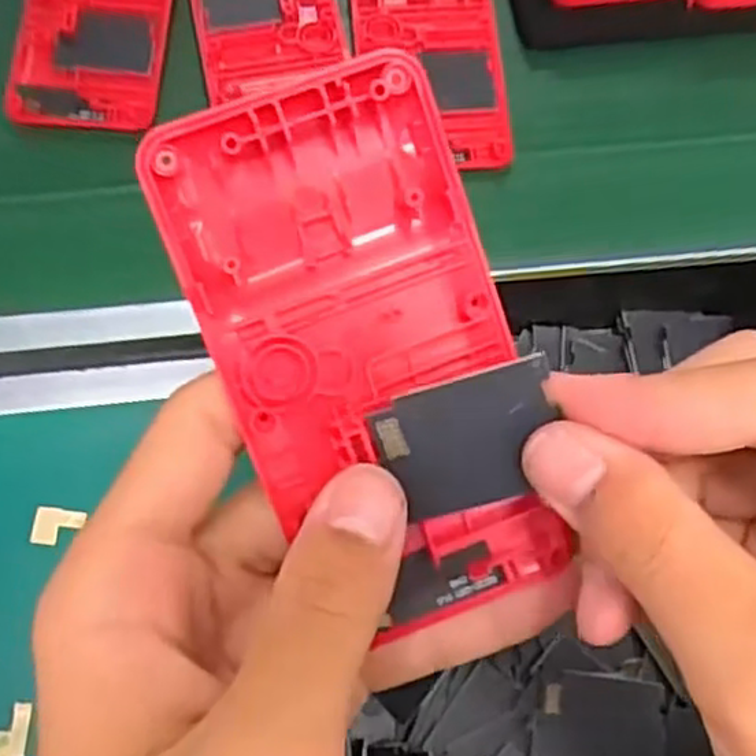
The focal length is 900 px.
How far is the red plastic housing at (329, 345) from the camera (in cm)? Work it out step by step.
Opposite edges: (265, 92), (477, 605)
True span ≈ 12.0 cm
Span in the image = √((477 − 265)² + (605 − 92)²) = 555 px
Distance = focal length × true span ÷ span in the image = 900 × 12.0 ÷ 555 = 19.5 cm
